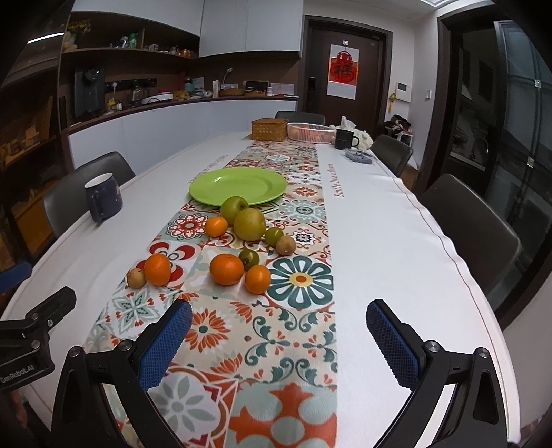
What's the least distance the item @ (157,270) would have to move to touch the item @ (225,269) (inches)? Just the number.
2.1

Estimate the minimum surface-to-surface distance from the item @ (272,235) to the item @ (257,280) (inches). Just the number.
2.8

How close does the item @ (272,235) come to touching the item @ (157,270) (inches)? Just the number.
5.6

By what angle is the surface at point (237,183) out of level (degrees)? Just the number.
3

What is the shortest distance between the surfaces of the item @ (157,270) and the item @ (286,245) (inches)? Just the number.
5.8

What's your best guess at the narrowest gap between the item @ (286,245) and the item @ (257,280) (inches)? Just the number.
2.1

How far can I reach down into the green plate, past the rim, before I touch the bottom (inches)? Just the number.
0.6

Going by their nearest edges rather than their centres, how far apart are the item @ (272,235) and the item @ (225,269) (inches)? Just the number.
2.9

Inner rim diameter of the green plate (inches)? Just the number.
7.7

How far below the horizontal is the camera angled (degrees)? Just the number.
33

